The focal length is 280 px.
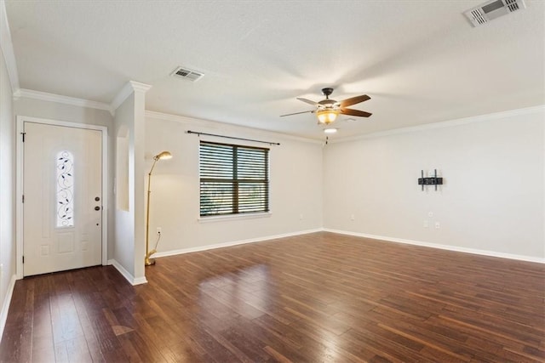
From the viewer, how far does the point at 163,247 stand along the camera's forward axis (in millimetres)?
5012

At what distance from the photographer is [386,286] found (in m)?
3.51

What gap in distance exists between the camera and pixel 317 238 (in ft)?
22.2

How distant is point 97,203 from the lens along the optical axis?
440 centimetres

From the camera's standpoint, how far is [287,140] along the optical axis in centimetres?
717

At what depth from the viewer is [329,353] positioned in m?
2.09

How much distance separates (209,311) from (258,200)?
390 cm

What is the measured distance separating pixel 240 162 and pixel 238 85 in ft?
9.00

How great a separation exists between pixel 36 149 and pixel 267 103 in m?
3.40

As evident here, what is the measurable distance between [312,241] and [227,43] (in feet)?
16.0

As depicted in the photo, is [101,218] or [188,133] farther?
[188,133]

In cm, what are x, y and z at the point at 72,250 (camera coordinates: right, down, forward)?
(-301, 104, 419)

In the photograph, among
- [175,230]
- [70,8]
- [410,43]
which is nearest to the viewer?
[70,8]

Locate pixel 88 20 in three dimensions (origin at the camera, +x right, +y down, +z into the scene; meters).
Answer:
(-1.48, -1.29, 2.23)

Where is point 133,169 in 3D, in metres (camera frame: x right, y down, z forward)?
(-1.82, -0.16, 3.63)

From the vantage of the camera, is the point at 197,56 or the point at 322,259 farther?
the point at 322,259

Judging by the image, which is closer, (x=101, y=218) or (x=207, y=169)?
(x=101, y=218)

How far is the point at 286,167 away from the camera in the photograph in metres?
7.14

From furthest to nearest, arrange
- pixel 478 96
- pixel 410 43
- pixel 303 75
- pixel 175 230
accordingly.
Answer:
pixel 175 230
pixel 478 96
pixel 303 75
pixel 410 43

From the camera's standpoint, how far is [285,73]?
128 inches

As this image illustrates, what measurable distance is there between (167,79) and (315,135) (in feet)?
14.5

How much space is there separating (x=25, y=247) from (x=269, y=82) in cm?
402

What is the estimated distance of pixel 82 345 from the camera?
7.23 feet
